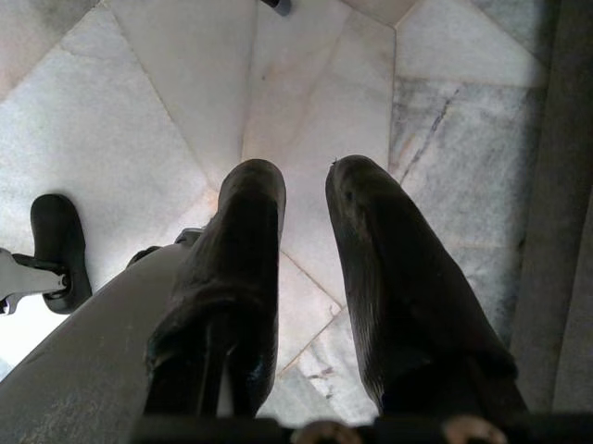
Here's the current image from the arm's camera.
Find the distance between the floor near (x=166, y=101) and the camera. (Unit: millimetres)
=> 601 millimeters
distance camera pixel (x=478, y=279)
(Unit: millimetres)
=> 670 millimeters
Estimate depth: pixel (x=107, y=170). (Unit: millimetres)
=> 604 millimeters
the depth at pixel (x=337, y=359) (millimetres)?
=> 670 millimeters
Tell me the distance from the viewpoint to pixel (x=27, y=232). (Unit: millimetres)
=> 603 millimeters
